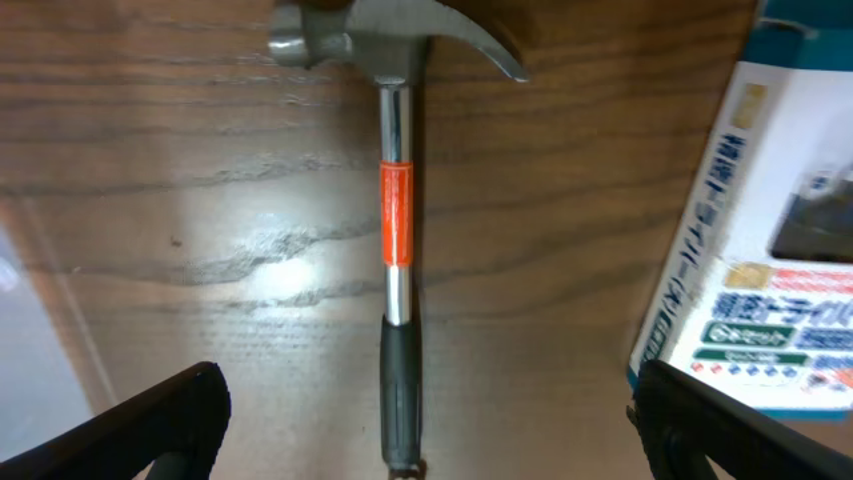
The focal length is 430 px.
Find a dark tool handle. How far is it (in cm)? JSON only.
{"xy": [401, 346], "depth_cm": 16.1}
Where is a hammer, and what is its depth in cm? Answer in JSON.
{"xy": [375, 34], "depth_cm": 10.7}
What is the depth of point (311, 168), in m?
0.137
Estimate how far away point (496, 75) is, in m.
0.125
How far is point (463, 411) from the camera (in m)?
0.189
